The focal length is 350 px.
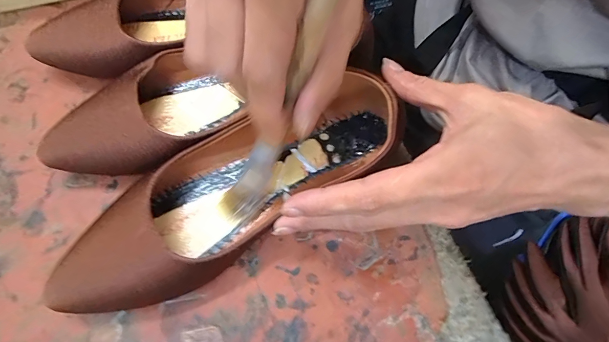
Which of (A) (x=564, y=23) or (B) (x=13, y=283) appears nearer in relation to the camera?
(B) (x=13, y=283)

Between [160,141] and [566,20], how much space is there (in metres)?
0.33

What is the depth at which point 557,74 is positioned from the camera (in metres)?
0.31

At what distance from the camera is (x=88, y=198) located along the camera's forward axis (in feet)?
0.86

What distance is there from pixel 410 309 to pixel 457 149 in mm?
117

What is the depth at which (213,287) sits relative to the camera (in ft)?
0.78

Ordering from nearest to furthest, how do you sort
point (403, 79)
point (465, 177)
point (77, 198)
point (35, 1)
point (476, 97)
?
point (465, 177) < point (476, 97) < point (403, 79) < point (77, 198) < point (35, 1)

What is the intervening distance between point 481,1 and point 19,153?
0.40m

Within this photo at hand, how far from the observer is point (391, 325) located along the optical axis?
226 millimetres

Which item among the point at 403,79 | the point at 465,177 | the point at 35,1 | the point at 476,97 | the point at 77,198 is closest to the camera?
the point at 465,177

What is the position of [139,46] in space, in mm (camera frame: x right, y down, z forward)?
(-125, -95, 271)

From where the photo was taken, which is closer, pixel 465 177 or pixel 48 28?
pixel 465 177

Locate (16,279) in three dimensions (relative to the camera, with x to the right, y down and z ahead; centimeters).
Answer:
(-18.9, 7.2, 24.0)

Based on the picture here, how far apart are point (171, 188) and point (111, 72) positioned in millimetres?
112

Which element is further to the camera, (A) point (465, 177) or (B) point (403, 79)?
(B) point (403, 79)

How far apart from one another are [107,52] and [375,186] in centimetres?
23.3

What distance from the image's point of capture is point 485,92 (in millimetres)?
195

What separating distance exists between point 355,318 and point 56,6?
0.38 m

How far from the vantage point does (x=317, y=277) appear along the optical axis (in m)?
0.24

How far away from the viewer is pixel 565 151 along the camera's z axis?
0.578ft

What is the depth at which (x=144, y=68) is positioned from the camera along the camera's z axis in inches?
10.47

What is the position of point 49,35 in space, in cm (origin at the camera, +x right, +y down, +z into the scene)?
(-19.9, -10.6, 28.1)

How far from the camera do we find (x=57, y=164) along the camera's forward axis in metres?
0.25
